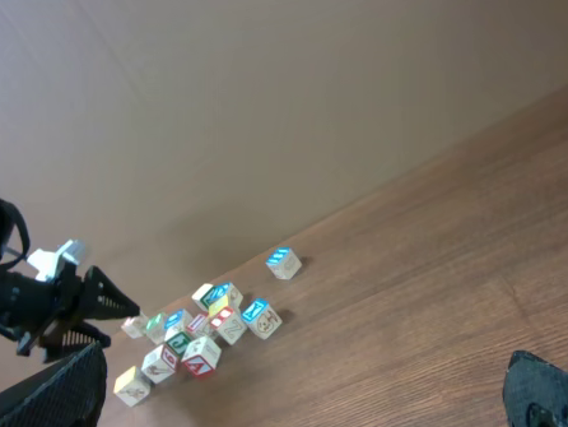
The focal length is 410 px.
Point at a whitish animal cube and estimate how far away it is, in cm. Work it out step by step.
Location: (262, 320)
Edges: (250, 307), (273, 330)
Span in the image = sqrt((273 - 250)^2 + (330 - 307)^2) = 33 px
Physical span: about 3.7 cm
Distance from the camera = focal length * physical span / span in the image = 410 * 3.7 / 33 = 46.0 cm
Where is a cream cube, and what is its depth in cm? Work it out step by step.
Location: (200, 360)
Edges: (190, 369), (216, 343)
Span in the image = sqrt((216 - 190)^2 + (369 - 343)^2) = 37 px
Physical span: about 4.0 cm
Distance from the camera = focal length * physical span / span in the image = 410 * 4.0 / 37 = 44.3 cm
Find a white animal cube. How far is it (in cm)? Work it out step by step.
Location: (133, 385)
Edges: (121, 375), (144, 398)
Span in the image = sqrt((144 - 121)^2 + (398 - 375)^2) = 33 px
Physical span: about 4.0 cm
Distance from the camera = focal length * physical span / span in the image = 410 * 4.0 / 33 = 49.7 cm
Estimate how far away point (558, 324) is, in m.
0.279
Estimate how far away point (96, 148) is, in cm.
60.6
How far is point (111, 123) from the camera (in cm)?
58.9
